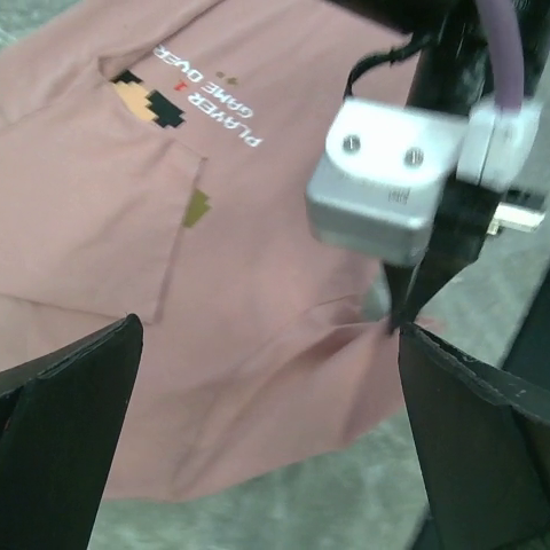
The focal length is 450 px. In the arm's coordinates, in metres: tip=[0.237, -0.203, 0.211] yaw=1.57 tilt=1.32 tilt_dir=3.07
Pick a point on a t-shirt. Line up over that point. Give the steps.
T-shirt: at (118, 169)
Going straight down, the gripper lands at: (208, 411)
Gap right in the image ≈ -0.091 m
Gap up in the image ≈ 0.188 m
Image right, in the arm's axes = (cos(yaw), sin(yaw)) = (cos(1.57), sin(1.57)) = (0.001, 1.000)
Image up, in the arm's axes = (-sin(yaw), cos(yaw)) = (-1.000, 0.001)
Move = gap right × image right + gap up × image up = -0.091 × (0.001, 1.000) + 0.188 × (-1.000, 0.001) = (-0.188, -0.091) m
Target = tip + move = (0.237, -0.203) + (-0.188, -0.091) = (0.049, -0.294) m
Length of the move = √((-0.188)² + (-0.091)²) = 0.209 m
Lined up to begin with (within 0.02 m)? 0.209 ≥ 0.02, so no
